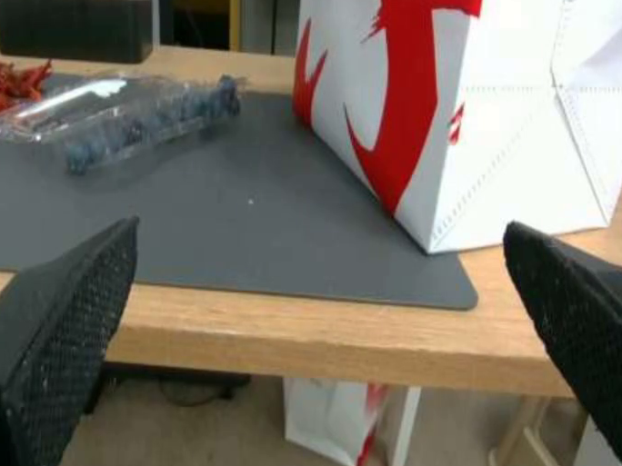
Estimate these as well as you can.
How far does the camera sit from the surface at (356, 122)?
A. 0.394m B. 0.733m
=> A
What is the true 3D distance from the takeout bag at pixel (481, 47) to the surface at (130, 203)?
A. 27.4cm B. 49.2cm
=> A
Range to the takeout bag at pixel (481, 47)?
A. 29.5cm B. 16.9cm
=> A
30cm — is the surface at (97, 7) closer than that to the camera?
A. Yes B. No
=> B
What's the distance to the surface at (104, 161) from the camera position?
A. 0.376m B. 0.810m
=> A
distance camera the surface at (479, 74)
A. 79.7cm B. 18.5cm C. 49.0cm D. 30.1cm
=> D
